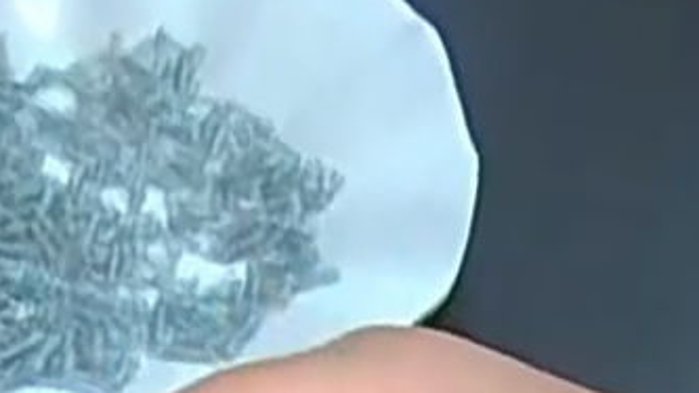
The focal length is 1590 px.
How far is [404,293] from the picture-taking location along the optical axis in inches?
13.99

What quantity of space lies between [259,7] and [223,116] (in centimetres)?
3.4

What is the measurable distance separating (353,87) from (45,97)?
0.079 meters

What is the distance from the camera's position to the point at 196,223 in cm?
38.1

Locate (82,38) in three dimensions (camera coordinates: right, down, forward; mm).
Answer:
(-69, -41, 413)

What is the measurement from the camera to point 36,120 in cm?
40.1

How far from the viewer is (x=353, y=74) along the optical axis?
40.2 cm

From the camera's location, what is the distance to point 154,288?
0.368m

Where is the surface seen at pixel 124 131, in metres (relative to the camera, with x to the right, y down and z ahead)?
(-0.056, -0.017, 0.399)

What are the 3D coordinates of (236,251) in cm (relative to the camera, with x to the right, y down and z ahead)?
(-2.7, 1.3, 37.4)

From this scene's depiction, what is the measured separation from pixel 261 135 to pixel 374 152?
32 mm

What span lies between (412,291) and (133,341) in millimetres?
64

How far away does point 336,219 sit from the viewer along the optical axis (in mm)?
373

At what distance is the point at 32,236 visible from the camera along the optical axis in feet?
1.214

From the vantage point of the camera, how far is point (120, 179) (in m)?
0.390

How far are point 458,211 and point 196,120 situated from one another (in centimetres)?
7.8

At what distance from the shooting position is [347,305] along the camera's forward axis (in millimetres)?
357

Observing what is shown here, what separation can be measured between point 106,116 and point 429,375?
0.627 ft
